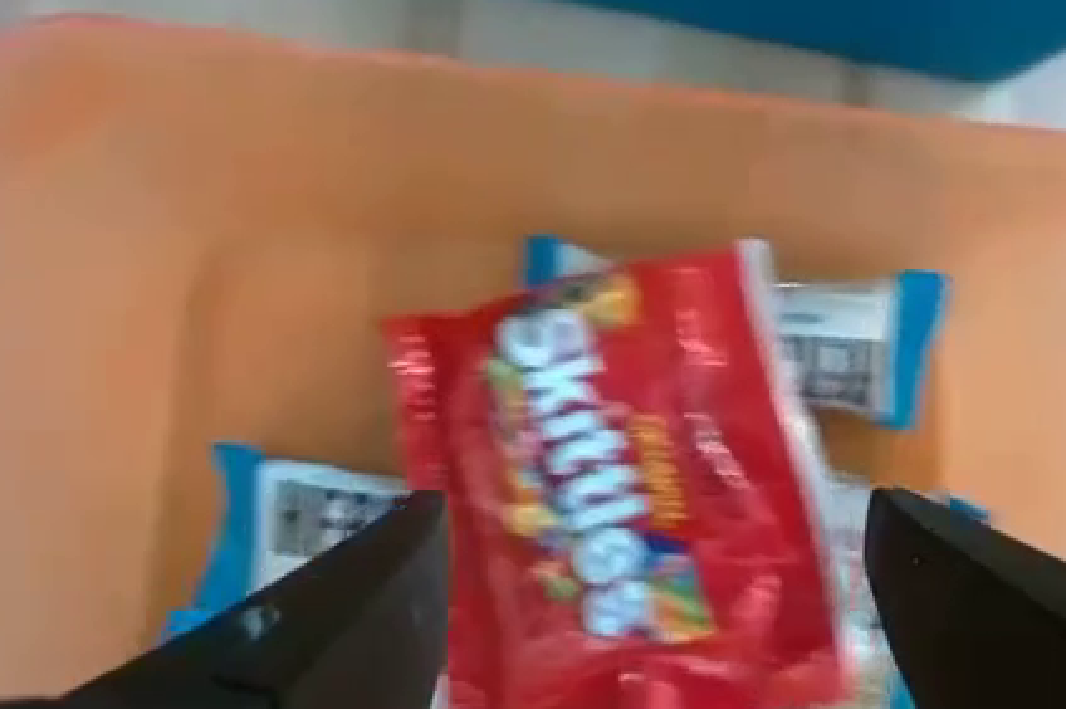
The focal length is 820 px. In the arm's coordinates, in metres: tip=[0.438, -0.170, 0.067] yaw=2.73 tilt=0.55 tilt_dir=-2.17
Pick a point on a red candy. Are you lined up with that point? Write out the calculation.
Red candy: at (599, 413)
Spot straight below the gripper: (650, 535)
Offset right in the image ≈ -0.008 m
Offset up in the image ≈ 0.019 m
Image right, in the arm's axes = (cos(yaw), sin(yaw)) = (cos(2.73), sin(2.73)) = (-0.916, 0.400)
Image up, in the arm's axes = (-sin(yaw), cos(yaw)) = (-0.400, -0.916)
Move = offset right × image right + offset up × image up = -0.008 × (-0.916, 0.400) + 0.019 × (-0.400, -0.916) = (0.000, -0.021) m
New position = tip + move = (0.438, -0.170) + (0.000, -0.021) = (0.438, -0.191) m
Distance to move = √(0.000² + (-0.021)²) = 0.021 m
Lined up (within 0.02 m)? 0.021 ≥ 0.02, so no
